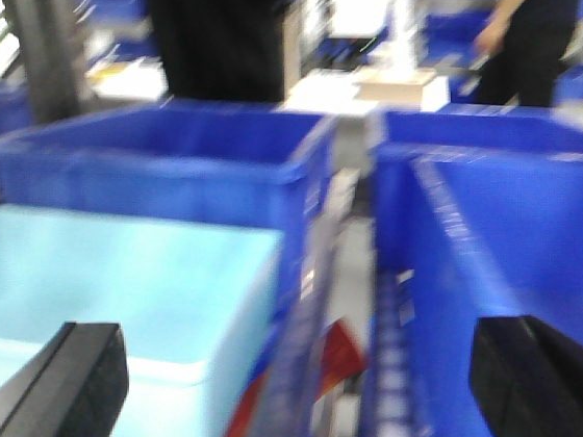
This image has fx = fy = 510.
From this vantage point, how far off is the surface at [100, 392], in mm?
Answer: 103
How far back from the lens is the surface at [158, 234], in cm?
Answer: 53.2
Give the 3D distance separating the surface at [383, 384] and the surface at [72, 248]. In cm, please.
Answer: 34.4
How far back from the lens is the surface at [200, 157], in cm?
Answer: 95.4
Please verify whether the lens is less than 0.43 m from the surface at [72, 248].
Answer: no
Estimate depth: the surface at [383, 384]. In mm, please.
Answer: 483
